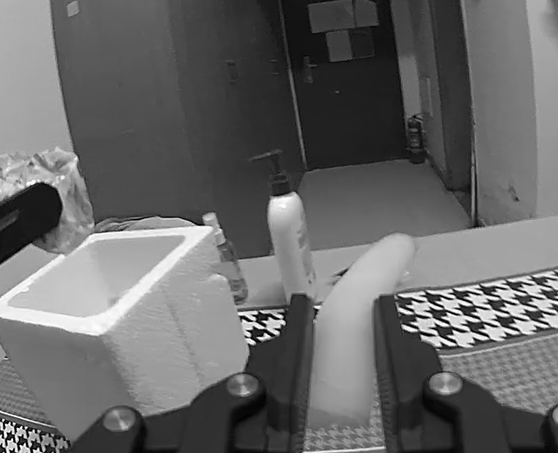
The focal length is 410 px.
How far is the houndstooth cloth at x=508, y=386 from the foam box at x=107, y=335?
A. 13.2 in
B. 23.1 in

A

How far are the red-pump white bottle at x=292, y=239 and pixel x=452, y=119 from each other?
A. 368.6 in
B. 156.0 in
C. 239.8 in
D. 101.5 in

D

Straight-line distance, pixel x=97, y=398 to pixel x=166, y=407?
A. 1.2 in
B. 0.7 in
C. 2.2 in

C

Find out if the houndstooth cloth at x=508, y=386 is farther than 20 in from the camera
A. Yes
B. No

B

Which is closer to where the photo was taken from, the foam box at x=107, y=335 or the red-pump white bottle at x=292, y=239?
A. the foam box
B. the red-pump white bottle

A

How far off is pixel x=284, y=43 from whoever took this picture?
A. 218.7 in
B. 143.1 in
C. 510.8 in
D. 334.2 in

B

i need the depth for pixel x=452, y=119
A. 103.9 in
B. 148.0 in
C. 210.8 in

A

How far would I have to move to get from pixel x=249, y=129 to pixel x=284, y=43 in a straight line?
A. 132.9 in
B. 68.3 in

B

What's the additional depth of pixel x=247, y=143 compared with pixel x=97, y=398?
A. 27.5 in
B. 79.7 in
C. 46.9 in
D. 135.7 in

B

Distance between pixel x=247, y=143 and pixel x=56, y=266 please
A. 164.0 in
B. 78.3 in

B

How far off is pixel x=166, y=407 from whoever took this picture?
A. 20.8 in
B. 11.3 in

B

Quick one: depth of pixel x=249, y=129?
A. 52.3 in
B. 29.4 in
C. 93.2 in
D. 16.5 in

C

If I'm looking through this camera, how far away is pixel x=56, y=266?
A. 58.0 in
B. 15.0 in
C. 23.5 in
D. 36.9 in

B

